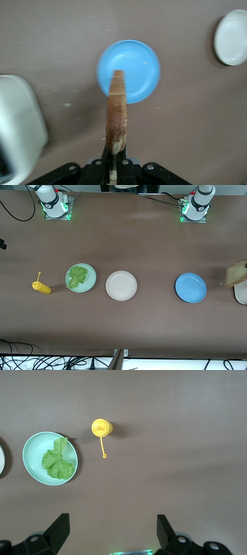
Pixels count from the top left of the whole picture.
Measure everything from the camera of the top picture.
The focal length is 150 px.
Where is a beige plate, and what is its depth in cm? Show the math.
Location: (232, 36)
Edges: (230, 11), (230, 65)
Span in pixels = 65 - 11 = 54 px
True span: about 19.6 cm
Depth = focal length * true span / span in pixels = 150 * 19.6 / 54 = 54.4 cm
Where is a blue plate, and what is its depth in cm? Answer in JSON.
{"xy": [128, 70], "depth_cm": 48.4}
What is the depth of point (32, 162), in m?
0.327
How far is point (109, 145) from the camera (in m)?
0.126
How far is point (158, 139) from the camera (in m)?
0.587
